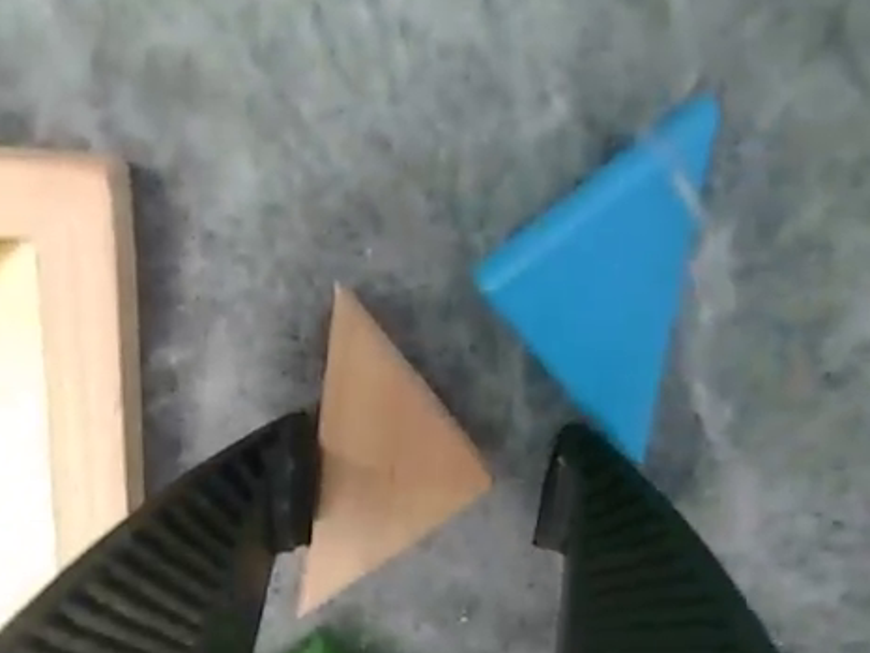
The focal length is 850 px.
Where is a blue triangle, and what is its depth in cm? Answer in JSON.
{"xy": [610, 275], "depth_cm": 10.5}
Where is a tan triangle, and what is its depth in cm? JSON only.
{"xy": [386, 451], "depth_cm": 12.0}
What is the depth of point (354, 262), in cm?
11.3
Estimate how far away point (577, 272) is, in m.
0.105
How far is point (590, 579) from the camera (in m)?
0.094
